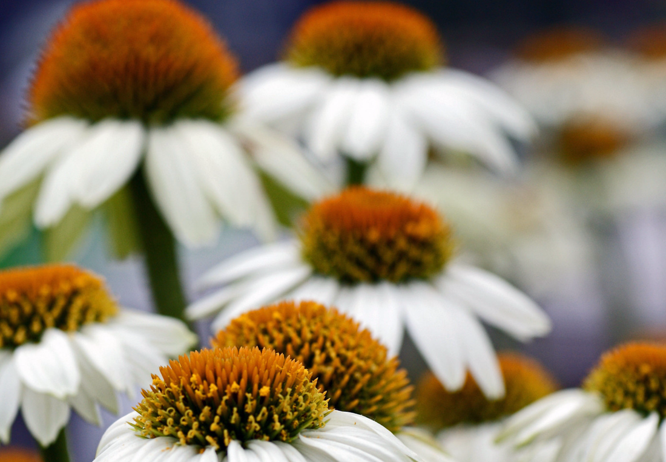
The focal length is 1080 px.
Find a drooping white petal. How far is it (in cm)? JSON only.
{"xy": [456, 124], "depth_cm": 23.7}
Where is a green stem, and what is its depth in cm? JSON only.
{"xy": [158, 251], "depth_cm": 22.8}
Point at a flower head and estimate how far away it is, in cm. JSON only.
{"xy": [330, 357], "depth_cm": 17.1}
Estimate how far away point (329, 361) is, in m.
0.172
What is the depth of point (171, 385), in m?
0.155
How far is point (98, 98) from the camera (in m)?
0.221
